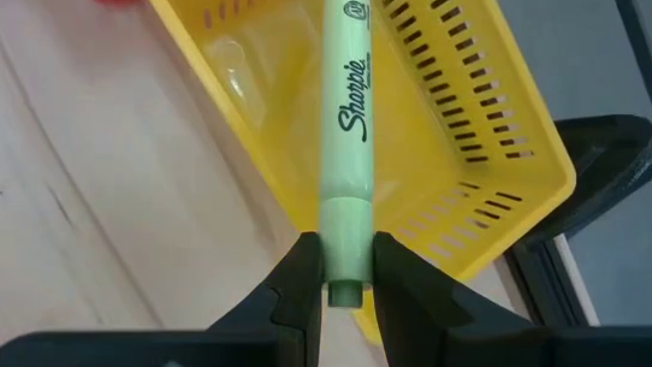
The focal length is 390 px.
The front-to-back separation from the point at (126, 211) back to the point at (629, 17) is 124 cm.
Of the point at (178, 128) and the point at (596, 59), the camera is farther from the point at (596, 59).
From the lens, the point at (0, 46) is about 15 cm away.
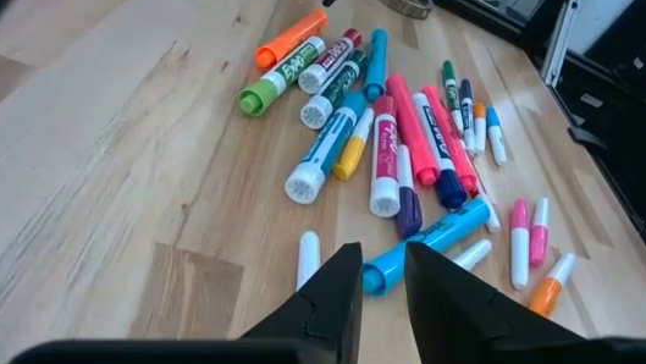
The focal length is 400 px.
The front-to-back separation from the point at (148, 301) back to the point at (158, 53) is 11 cm.
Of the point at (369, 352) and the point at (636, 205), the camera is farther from the point at (636, 205).
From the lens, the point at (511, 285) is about 25 cm away.
